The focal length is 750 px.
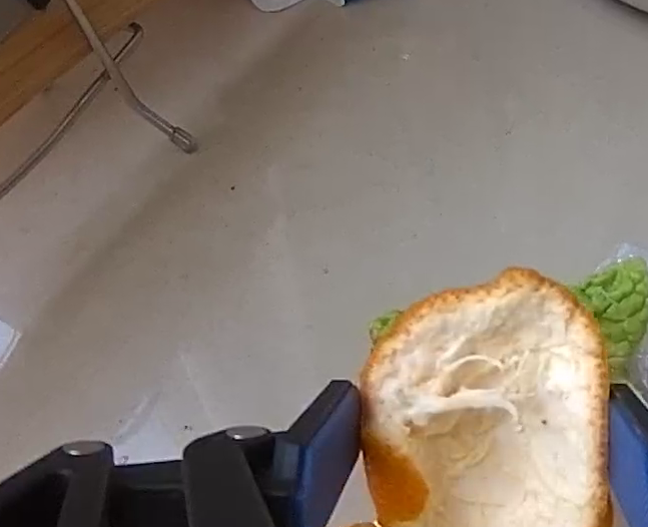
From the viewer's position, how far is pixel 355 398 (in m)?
0.154

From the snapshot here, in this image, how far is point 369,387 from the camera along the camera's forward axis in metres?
0.158

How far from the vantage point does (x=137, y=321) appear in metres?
0.254

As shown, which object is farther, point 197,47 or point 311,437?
point 197,47

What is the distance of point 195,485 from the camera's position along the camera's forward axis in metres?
0.091

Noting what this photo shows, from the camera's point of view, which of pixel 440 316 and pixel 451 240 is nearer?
pixel 440 316

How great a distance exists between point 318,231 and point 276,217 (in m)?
0.018

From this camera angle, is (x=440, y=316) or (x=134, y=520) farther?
(x=440, y=316)

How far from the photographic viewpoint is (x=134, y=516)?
9.6 cm

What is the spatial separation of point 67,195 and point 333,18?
162 millimetres

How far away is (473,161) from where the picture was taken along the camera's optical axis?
0.290m

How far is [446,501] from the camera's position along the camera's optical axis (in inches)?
5.69

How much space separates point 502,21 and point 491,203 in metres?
0.131

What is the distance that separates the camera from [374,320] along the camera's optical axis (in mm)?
245

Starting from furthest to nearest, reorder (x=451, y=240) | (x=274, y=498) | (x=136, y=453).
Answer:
(x=451, y=240), (x=136, y=453), (x=274, y=498)

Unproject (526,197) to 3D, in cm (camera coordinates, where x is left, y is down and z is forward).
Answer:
(-7.6, -2.5, 27.5)

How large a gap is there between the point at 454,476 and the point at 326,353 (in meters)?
0.098

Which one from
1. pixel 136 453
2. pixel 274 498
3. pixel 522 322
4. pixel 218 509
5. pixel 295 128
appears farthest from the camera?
pixel 295 128

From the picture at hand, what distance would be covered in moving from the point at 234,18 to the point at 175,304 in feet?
0.600

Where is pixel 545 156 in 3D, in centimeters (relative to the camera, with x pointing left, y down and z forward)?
(-8.8, -4.3, 28.9)

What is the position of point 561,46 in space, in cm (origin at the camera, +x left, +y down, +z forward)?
(-11.3, -10.6, 33.9)

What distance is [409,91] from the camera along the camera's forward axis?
323 millimetres

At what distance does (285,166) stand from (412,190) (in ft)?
0.170
